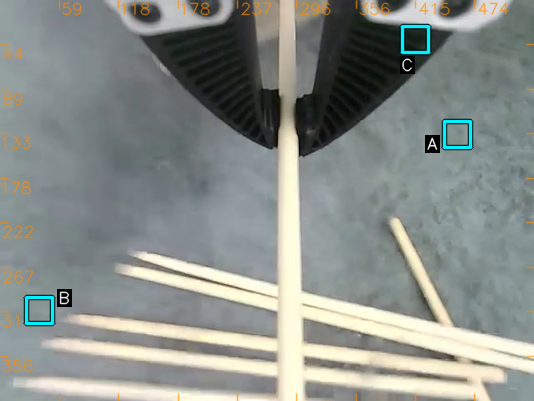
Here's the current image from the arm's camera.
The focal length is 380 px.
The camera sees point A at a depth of 21.6 cm.
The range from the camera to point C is 8.1 cm.
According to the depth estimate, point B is 20.7 cm from the camera.
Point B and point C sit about 22.0 cm from each other.
